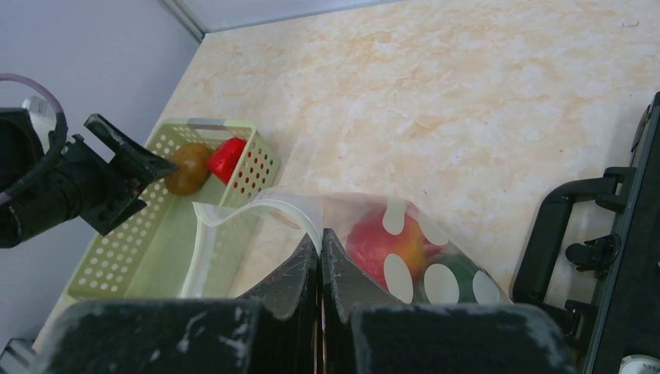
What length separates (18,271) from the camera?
1.892 ft

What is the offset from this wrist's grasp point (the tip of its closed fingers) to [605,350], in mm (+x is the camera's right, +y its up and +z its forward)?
(195, -91, 82)

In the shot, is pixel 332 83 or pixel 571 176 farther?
pixel 332 83

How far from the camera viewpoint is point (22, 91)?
554 mm

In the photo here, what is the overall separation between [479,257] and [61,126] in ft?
1.404

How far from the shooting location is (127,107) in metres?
0.702

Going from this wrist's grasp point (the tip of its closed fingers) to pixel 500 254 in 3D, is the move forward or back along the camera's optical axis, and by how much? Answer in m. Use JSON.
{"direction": "forward", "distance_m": 0.183}

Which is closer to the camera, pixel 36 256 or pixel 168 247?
pixel 168 247

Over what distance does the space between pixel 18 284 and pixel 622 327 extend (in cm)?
82.6

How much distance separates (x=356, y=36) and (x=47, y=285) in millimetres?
716

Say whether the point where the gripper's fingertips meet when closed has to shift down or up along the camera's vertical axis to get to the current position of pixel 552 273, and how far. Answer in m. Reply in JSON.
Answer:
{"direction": "down", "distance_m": 0.057}

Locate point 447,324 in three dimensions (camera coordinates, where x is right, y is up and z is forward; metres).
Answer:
(0.011, -0.013, 0.032)

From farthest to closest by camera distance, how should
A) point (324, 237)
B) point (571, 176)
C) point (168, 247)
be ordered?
1. point (168, 247)
2. point (571, 176)
3. point (324, 237)

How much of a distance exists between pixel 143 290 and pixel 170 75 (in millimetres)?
511

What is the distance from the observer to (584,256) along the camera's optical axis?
27.6 centimetres

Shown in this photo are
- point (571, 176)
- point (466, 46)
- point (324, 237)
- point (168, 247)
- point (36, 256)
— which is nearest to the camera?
point (324, 237)

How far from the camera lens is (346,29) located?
22.97 inches

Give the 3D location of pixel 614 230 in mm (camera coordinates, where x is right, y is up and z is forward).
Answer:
(235, -34, 275)

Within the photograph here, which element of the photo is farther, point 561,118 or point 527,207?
point 561,118

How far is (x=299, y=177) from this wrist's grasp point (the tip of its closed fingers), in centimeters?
33.5

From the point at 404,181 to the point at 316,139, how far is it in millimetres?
156

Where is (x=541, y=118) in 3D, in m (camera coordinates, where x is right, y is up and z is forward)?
(0.238, 0.080, 0.376)

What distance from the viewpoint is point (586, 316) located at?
249 mm

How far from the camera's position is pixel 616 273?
0.810ft

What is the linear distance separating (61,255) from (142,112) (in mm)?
325

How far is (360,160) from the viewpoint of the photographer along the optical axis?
44.9 centimetres

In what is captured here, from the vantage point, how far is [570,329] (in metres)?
0.252
